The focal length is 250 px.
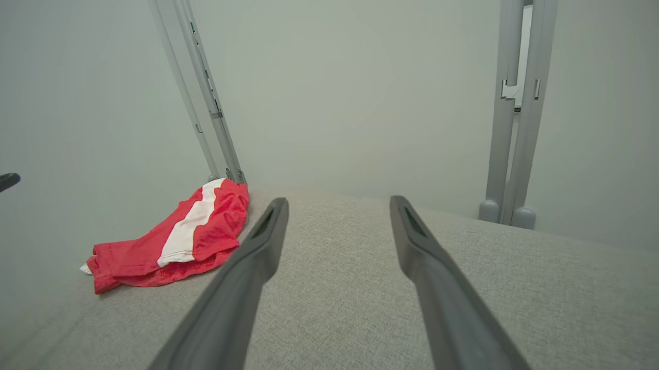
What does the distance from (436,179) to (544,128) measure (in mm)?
239

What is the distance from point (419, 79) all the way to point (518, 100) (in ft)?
0.651

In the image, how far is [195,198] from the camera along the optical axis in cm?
47.6

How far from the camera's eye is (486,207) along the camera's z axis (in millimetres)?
587

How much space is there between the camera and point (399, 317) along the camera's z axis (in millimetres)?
204

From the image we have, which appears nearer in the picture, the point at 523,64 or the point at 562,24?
the point at 562,24

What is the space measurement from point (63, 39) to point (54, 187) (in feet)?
1.400

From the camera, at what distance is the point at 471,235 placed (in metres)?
0.296

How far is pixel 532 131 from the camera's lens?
0.477 metres

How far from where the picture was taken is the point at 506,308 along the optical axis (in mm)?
197

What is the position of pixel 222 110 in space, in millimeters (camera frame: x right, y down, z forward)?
(-452, -310, 1070)

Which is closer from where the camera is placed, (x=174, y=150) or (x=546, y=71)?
(x=546, y=71)

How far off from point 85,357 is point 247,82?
86.5 centimetres

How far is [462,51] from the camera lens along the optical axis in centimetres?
50.1

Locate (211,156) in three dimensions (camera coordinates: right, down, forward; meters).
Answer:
(-0.508, -0.116, 1.097)

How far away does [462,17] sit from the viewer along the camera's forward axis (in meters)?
0.478

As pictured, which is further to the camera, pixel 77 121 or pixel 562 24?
pixel 77 121

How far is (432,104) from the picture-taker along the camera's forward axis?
574 millimetres

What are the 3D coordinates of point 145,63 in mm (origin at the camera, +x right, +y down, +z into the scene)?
(-638, -418, 863)

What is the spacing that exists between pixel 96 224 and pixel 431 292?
106.3 cm

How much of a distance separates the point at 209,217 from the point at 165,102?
0.760 m

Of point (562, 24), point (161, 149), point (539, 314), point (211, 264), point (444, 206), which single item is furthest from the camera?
point (161, 149)

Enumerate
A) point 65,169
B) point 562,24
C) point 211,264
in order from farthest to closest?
point 65,169 > point 562,24 > point 211,264
